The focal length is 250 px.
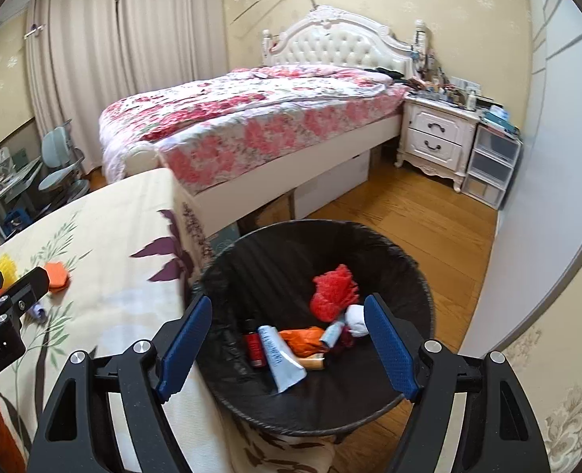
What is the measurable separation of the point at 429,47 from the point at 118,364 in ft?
7.373

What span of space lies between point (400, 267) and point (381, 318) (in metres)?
0.217

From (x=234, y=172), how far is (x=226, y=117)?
0.187 m

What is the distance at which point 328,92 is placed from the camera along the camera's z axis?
3.171 ft

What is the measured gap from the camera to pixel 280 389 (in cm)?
25.2

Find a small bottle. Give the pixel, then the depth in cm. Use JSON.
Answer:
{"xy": [254, 344], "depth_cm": 30.2}

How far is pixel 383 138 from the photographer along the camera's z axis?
142.8cm

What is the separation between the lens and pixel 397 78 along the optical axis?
4.559 ft

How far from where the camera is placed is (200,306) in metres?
0.099

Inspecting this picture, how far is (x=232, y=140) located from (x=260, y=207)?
0.346 metres

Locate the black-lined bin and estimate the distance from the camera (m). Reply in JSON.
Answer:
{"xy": [411, 264], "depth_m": 0.270}

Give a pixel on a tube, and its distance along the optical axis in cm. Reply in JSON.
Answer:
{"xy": [280, 356], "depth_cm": 27.3}

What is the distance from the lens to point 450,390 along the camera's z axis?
4.9 centimetres

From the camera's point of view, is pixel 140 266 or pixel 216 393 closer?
pixel 216 393

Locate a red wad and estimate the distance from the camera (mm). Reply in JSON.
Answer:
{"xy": [334, 292], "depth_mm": 324}

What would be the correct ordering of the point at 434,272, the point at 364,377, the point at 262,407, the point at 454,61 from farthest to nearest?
the point at 454,61
the point at 434,272
the point at 364,377
the point at 262,407

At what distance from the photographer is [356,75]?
1.289 metres

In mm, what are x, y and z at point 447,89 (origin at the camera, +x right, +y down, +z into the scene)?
(1144, -1071, 1282)

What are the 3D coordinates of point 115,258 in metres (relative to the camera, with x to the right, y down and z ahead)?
(-0.185, 0.024, 0.210)

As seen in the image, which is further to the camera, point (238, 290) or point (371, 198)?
point (371, 198)

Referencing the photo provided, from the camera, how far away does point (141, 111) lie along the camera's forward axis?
97.8 cm
